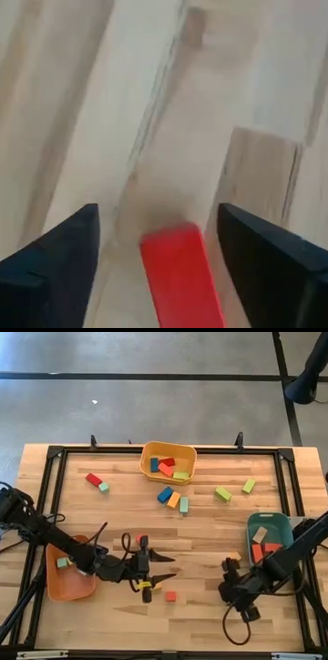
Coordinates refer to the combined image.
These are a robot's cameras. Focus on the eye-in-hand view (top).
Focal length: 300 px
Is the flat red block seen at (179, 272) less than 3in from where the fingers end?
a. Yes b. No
a. Yes
